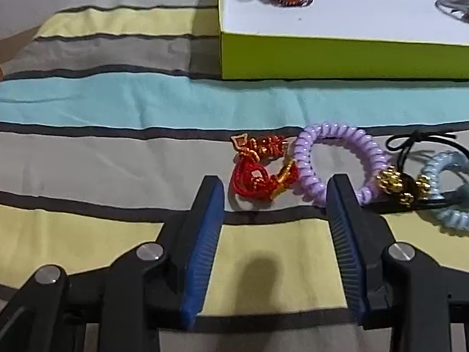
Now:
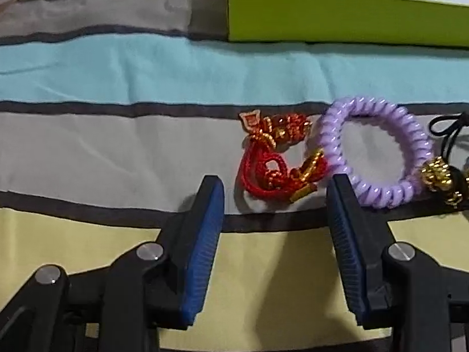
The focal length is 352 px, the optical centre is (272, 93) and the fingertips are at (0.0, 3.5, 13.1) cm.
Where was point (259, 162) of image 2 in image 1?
[246, 172]
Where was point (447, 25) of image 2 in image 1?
[406, 61]
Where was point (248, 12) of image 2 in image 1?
[237, 55]
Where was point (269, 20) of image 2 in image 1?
[255, 62]
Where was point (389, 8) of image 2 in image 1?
[358, 48]
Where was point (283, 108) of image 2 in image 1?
[266, 132]
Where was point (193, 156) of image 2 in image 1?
[194, 168]
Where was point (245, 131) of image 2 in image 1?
[236, 150]
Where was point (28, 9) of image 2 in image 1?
[47, 48]
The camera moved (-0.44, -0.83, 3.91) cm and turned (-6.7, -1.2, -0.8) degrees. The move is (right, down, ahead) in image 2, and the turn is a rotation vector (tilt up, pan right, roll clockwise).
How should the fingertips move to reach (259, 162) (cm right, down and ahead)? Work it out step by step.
In image 1: (246, 172)
Lens distortion: small
Without the rotation = (246, 172) rotated by (6.7, 1.2, 0.8) degrees = (253, 129)
Shift in y = 129 - 162 = -33 px
Pixels from centre = 129 - 93 = 36 px
Depth = (focal length × move down - pixels from centre × move ahead) / shift = (352 × (-0.83) - 36 × 3.91) / (-33) = (-292.16 - 140.76) / (-33) = -432.92 / (-33) = 13.1 cm
Right of the camera = (x - centre x) × depth / focal length = (259 - 272) × 13.1 / 352 = -0.5 cm
Down from the camera = (y - centre y) × depth / focal length = (162 - 93) × 13.1 / 352 = 2.6 cm
Offset = (right, down, depth) - fingertips = (-0.5, 2.6, 13.1) - (0.0, 3.5, 13.1) = (-0.5, -0.9, 0.0) cm
Would the fingertips close on that exact spot? yes
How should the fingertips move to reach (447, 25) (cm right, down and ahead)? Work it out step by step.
In image 1: (406, 61)
Lens distortion: too large to triangulate
Depth by eye ≈ 18.4 cm
Right of the camera ≈ 10.2 cm
Down from the camera ≈ -4.0 cm
Offset = (right, down, depth) - fingertips = (10.2, -4.0, 18.4) - (0.0, 3.5, 13.1) = (10.2, -7.5, 5.3) cm
Would the fingertips close on that exact spot? no
